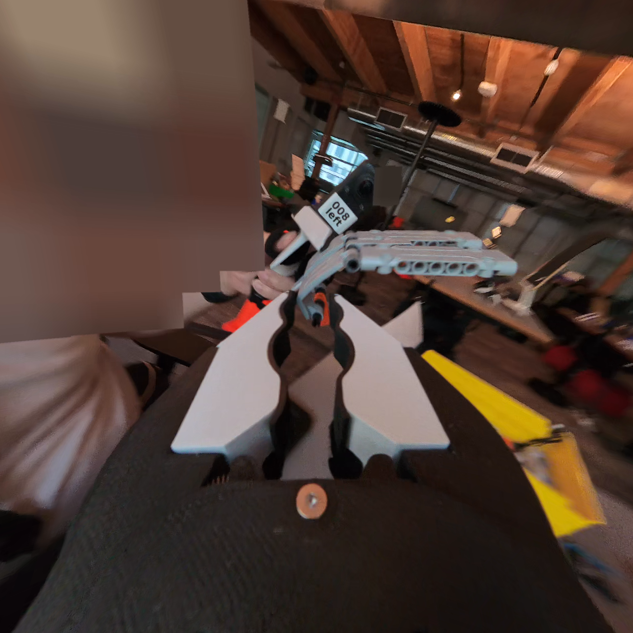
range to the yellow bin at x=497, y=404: 55 centimetres.
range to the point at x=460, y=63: 438 centimetres.
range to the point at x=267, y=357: 9 centimetres.
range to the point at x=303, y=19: 477 centimetres.
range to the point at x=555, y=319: 425 centimetres.
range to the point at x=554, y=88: 403 centimetres.
